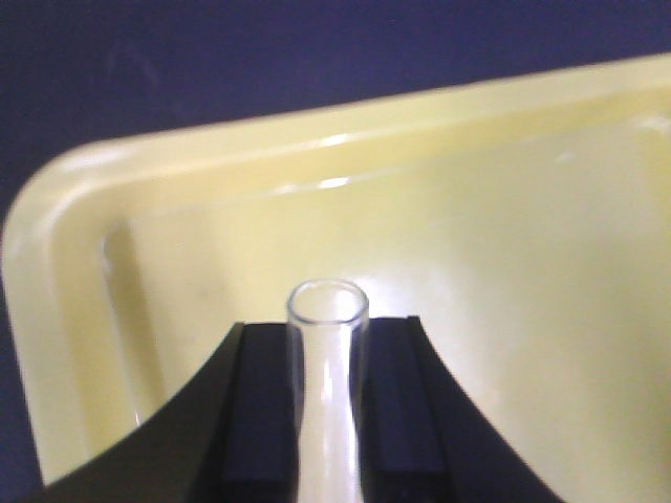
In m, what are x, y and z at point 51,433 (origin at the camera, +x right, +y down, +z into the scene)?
(-0.087, 0.065, 0.165)

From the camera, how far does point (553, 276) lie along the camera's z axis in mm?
252

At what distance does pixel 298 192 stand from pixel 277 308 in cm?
5.0

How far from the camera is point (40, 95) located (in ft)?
0.663

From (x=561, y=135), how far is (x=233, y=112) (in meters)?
0.161

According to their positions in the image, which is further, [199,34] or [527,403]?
[527,403]

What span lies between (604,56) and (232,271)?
0.720 feet

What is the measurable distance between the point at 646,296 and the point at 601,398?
0.057 meters

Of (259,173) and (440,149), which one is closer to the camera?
(259,173)

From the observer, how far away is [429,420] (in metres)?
0.080

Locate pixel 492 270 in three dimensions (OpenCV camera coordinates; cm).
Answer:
(7.9, 2.0, 24.5)

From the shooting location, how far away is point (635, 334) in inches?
10.11

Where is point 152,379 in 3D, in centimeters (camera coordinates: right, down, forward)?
(-6.8, 5.9, 20.3)

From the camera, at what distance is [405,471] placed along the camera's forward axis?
0.233ft

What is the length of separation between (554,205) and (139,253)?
7.60 inches

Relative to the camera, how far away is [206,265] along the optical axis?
0.212 meters

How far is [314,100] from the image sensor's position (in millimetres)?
229

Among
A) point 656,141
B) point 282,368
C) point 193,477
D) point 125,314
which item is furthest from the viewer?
point 656,141

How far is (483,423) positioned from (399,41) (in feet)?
0.667

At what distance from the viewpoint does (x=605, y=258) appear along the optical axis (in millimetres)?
259

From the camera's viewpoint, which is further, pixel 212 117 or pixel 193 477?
pixel 212 117

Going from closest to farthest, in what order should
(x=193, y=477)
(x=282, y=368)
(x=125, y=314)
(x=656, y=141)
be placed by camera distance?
(x=193, y=477)
(x=282, y=368)
(x=125, y=314)
(x=656, y=141)

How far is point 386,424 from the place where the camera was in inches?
3.12
